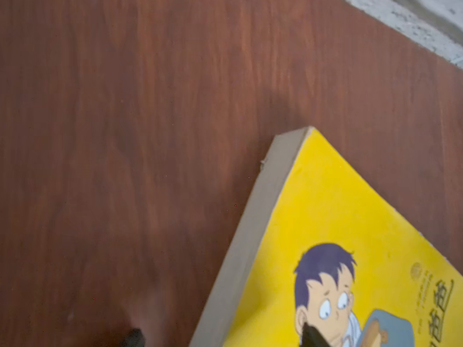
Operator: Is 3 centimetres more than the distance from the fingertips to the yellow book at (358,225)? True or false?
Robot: false
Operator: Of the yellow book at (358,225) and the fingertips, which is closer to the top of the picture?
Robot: the yellow book at (358,225)
